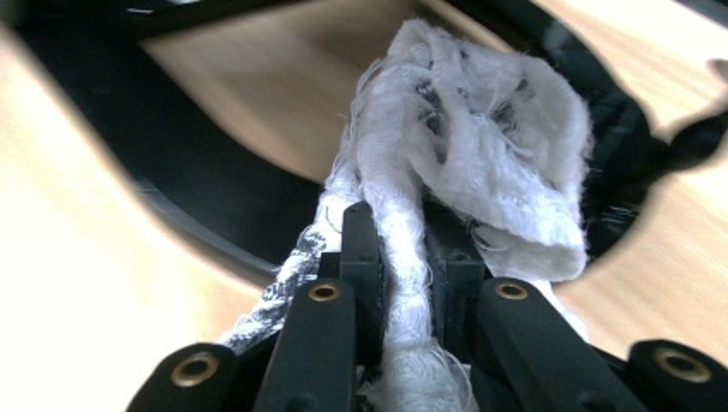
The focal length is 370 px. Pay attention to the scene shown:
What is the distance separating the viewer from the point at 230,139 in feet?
0.49

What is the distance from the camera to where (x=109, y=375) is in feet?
0.32

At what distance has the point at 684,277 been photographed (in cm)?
15.7

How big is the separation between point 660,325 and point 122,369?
0.18 m

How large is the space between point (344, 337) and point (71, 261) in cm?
10.1

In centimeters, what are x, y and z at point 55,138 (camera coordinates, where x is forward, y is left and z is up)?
(13.5, 11.2, 2.5)

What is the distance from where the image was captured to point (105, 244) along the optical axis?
11.6 centimetres

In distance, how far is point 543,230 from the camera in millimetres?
88

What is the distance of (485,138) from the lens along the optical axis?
0.09 m

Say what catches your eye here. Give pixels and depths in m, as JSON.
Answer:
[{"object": "white cloth", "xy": [464, 146], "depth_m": 0.093}]

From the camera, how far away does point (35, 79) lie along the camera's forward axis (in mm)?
149

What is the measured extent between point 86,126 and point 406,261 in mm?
135

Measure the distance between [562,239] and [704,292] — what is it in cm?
11.9

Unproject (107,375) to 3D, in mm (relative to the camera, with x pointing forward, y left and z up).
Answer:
(97, 67, -44)

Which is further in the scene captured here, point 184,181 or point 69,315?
point 184,181

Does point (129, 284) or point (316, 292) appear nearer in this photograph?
point (316, 292)

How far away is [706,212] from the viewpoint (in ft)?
0.61
